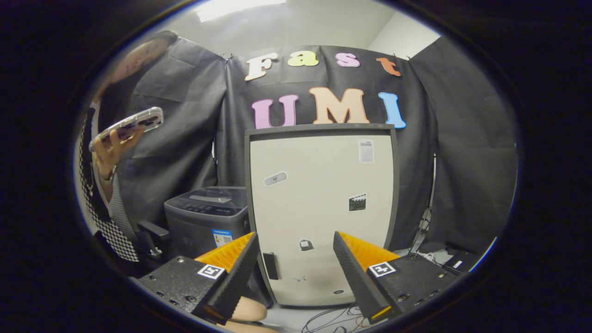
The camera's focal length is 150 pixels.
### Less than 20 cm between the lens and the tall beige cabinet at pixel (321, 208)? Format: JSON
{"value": false}

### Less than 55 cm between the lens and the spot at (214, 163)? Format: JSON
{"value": false}

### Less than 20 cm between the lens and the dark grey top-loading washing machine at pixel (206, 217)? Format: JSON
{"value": false}

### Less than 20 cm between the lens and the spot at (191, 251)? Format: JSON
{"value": false}

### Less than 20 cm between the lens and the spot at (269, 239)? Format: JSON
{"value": false}

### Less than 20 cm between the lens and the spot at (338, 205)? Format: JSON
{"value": false}

